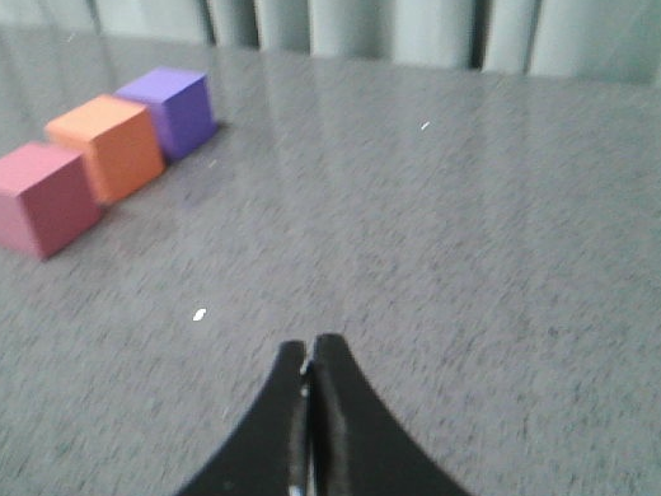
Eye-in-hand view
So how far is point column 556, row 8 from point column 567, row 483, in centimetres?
roughly 47.1 cm

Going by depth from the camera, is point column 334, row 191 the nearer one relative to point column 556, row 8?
yep

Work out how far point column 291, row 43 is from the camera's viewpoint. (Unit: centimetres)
About 80.2 cm from the camera.

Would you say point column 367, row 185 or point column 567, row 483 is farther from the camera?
Point column 367, row 185 is deeper.

